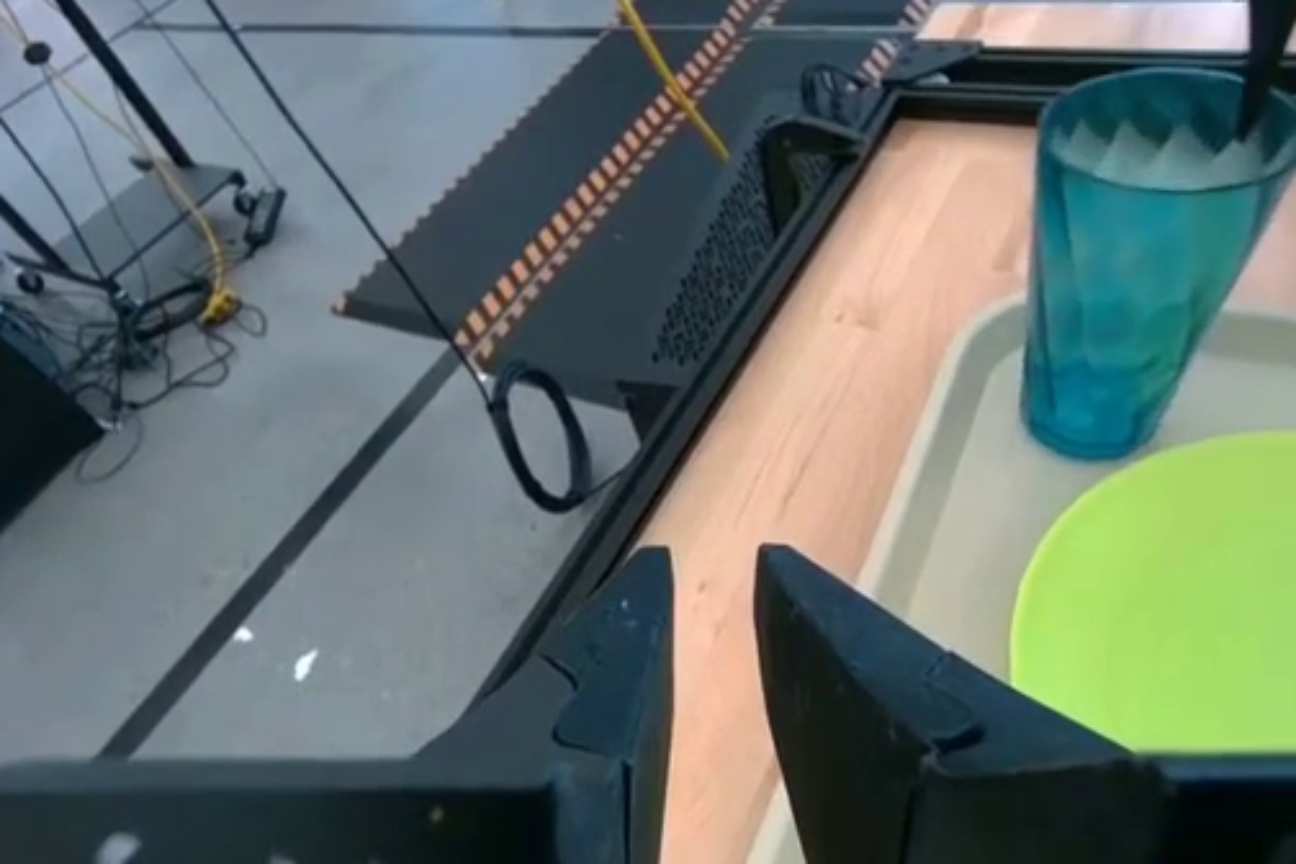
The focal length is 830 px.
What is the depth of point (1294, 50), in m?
0.546
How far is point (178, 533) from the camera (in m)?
1.810
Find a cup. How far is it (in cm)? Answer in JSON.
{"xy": [1173, 207], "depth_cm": 28.7}
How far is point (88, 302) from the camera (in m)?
2.449
